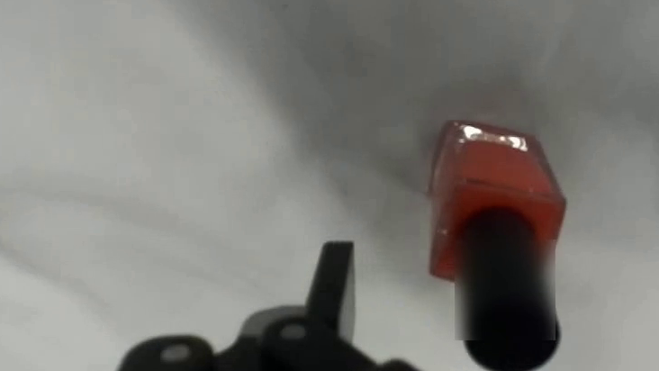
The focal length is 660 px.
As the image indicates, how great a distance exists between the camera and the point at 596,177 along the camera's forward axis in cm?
18.1

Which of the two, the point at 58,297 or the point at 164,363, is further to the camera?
the point at 58,297

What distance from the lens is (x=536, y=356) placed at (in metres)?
0.11

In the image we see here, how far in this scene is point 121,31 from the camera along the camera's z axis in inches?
7.25

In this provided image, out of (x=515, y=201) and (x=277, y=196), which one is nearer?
(x=515, y=201)

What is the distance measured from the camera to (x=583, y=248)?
190 millimetres

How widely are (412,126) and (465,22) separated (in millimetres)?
32

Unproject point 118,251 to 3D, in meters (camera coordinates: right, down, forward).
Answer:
(-0.064, 0.020, 0.213)

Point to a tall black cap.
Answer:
(508,273)

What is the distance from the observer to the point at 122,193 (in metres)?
0.20

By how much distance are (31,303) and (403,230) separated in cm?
12.3

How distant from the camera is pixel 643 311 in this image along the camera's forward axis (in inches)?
7.71

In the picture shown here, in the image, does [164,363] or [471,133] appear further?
[471,133]

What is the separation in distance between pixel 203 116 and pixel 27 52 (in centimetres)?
5.0

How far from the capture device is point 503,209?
142mm

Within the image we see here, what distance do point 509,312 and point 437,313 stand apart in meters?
0.09

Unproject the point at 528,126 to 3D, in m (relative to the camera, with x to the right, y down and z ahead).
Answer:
(0.055, -0.016, 0.178)

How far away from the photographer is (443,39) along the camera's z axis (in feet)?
0.56
